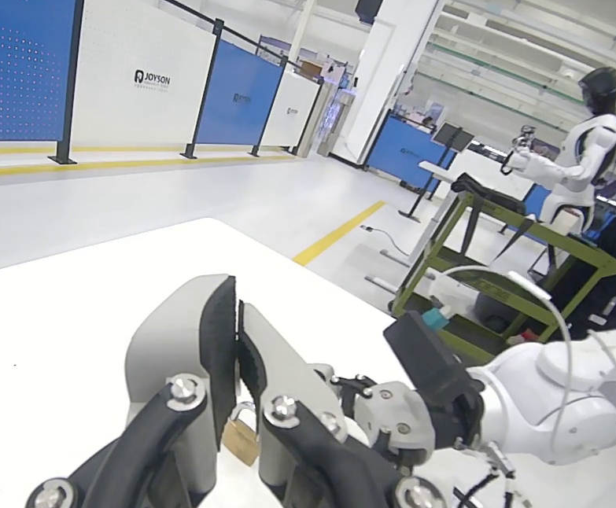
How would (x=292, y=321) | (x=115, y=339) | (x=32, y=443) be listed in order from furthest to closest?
(x=292, y=321), (x=115, y=339), (x=32, y=443)

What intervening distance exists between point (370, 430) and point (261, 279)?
394 mm

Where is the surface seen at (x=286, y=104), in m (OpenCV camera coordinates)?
(-0.280, -1.860, 5.019)

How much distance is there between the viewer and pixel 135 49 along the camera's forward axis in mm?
2598

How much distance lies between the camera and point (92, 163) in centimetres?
243.3

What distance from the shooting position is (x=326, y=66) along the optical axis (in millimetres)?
5956

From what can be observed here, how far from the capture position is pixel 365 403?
1.140ft

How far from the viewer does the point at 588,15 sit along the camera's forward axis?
5041mm

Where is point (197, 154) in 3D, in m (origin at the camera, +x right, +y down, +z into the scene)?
(-1.081, -0.981, 3.744)

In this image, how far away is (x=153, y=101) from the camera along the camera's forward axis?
296.7 centimetres

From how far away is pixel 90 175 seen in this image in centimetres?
223.8

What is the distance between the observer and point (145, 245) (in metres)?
0.612

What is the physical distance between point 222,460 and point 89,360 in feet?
0.580

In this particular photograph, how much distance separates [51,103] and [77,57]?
31.5cm

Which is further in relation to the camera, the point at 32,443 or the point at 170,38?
the point at 170,38

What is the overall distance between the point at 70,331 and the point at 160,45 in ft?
9.860

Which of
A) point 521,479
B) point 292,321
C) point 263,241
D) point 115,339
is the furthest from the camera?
point 263,241

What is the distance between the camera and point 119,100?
8.663ft

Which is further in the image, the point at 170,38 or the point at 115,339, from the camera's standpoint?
the point at 170,38

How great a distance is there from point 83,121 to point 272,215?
1482mm

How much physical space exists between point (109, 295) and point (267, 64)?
4.352 metres

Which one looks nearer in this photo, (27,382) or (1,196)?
(27,382)

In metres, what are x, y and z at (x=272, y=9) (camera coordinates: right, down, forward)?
(-0.535, -3.605, 5.989)
